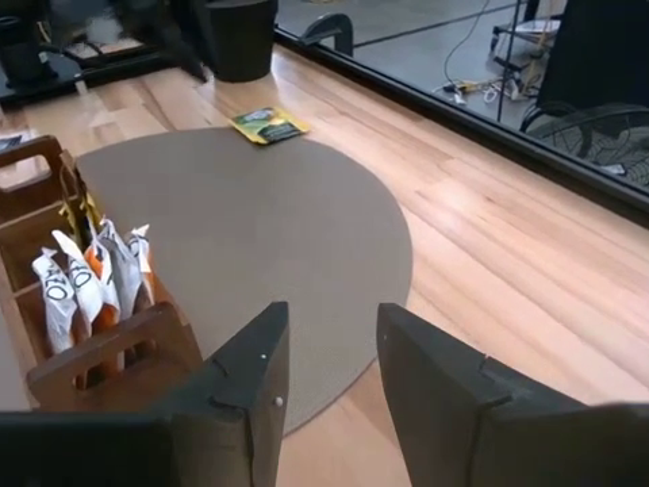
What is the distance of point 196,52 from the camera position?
388 millimetres

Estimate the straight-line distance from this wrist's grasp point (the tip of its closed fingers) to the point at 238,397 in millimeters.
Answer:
52

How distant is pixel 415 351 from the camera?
8.3cm

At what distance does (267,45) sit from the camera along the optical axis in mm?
574

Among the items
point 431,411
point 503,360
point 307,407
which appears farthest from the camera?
point 503,360

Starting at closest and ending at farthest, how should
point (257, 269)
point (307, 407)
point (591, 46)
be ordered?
point (307, 407) < point (257, 269) < point (591, 46)

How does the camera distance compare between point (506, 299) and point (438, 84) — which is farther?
point (438, 84)

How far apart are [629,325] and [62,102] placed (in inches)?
25.79

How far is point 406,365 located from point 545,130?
116.8 centimetres

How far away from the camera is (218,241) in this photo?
1.145ft

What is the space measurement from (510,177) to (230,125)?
11.88 inches

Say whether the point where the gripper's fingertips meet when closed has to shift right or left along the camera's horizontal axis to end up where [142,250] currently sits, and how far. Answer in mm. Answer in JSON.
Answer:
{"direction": "left", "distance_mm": 97}

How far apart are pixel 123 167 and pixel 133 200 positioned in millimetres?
67

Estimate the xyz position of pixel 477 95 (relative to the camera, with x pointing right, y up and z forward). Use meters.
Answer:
(0.847, 0.822, 2.497)

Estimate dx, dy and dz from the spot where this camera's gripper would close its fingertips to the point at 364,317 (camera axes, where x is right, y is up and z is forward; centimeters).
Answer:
(2.2, -2.9, 18.0)

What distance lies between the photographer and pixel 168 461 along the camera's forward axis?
1.37 inches

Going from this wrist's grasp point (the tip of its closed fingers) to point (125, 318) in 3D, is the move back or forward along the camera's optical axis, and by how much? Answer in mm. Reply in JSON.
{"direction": "forward", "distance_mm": 95}

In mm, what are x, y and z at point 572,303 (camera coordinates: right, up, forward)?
(163, -40, 299)

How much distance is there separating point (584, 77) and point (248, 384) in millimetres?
2431

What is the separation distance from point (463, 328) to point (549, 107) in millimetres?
2243

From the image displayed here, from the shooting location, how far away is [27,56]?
542 mm

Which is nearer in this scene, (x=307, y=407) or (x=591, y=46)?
(x=307, y=407)

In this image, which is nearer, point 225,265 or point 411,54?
point 225,265

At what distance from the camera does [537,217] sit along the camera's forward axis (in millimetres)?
367

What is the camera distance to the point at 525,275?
0.318m

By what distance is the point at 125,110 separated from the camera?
1.780ft

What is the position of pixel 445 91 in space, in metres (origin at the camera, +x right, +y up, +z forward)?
(0.683, 0.864, 2.547)
